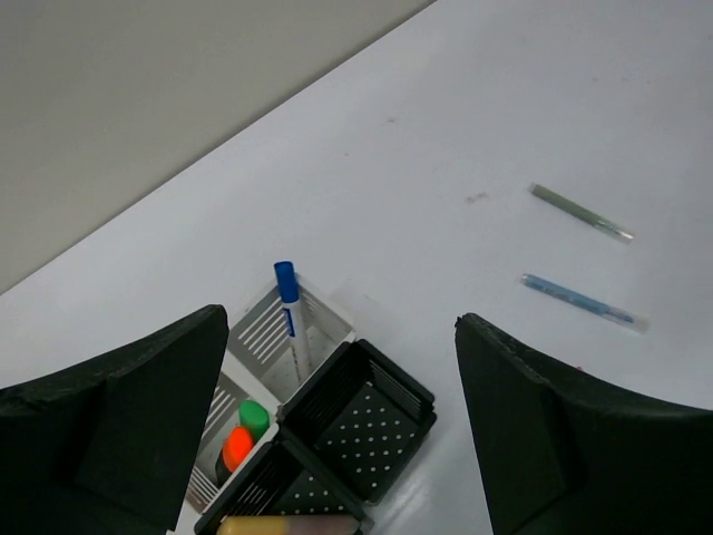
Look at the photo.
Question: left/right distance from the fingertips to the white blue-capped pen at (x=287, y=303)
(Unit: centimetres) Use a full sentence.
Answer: The left-right offset of the white blue-capped pen at (x=287, y=303) with respect to the end effector is 4.9 centimetres to the left.

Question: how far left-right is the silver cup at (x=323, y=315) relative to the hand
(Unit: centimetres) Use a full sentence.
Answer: The left/right gap between the gripper fingers and the silver cup at (x=323, y=315) measures 2.3 centimetres to the left.

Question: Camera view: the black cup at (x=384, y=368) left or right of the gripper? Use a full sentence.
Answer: The black cup at (x=384, y=368) lies to the gripper's right.

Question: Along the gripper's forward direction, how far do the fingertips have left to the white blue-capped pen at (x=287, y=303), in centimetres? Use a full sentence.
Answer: The along-axis distance from the fingertips to the white blue-capped pen at (x=287, y=303) works out to 11.8 centimetres.

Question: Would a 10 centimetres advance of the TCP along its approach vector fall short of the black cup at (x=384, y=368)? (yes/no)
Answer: No

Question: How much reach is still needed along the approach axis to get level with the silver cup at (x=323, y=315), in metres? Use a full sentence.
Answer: Along the tool axis, the silver cup at (x=323, y=315) sits beyond the tool tip by 0.125 metres.

